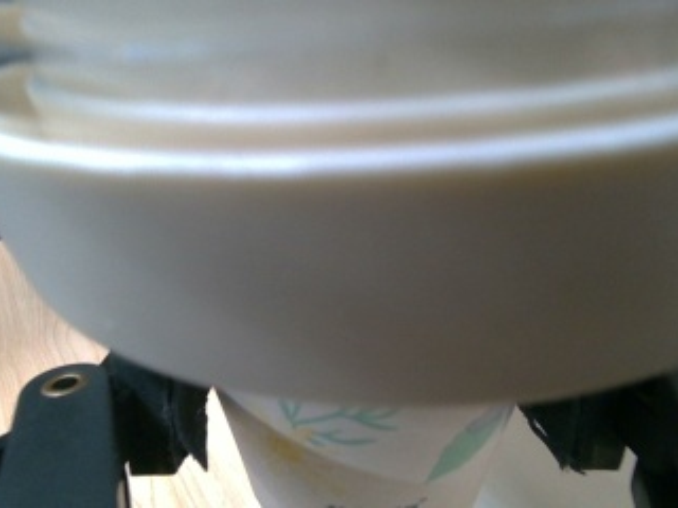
Q1. camera to the surface at (270, 418) distance pls
I need it in inches.
A1. 2.7

Q2. Less than 4 inches between the lens and the surface at (543, 413)?
A2. yes

Q3. From the camera's viewpoint, is the surface at (111, 379) closer in than the surface at (5, 386)?
A3. yes

